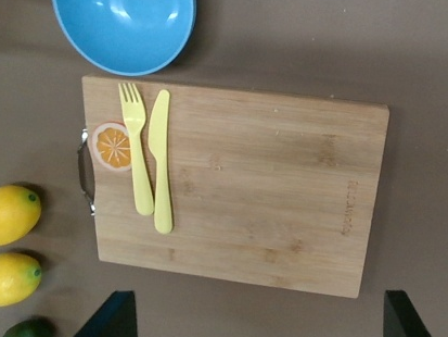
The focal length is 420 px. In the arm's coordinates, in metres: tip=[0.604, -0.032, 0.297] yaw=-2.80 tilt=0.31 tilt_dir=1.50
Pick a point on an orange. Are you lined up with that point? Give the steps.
Orange: pixel (109, 138)
Spot straight below the gripper: (311, 100)
Gap right in the image ≈ -0.227 m
Gap up in the image ≈ -0.045 m
Image right, in the arm's axes = (cos(yaw), sin(yaw)) = (cos(-2.80), sin(-2.80)) = (-0.942, -0.335)
Image up, in the arm's axes = (-sin(yaw), cos(yaw)) = (0.335, -0.942)
Move = gap right * image right + gap up * image up = -0.227 * (-0.942, -0.335) + (-0.045) * (0.335, -0.942) = (0.199, 0.118) m
Goal = tip + move = (0.604, -0.032) + (0.199, 0.118) = (0.803, 0.086) m
Length of the move = sqrt(0.199^2 + 0.118^2) = 0.231 m
Lined up (within 0.02 m)? 0.231 >= 0.02, so no
